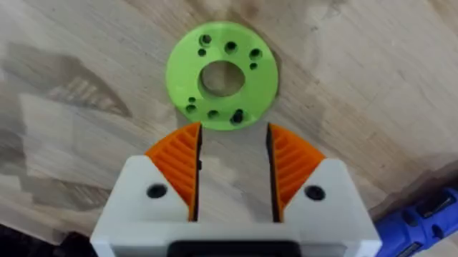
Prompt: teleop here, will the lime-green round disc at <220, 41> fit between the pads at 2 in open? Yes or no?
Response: No

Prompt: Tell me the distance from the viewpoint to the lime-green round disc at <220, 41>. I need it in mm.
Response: Roughly 195 mm.

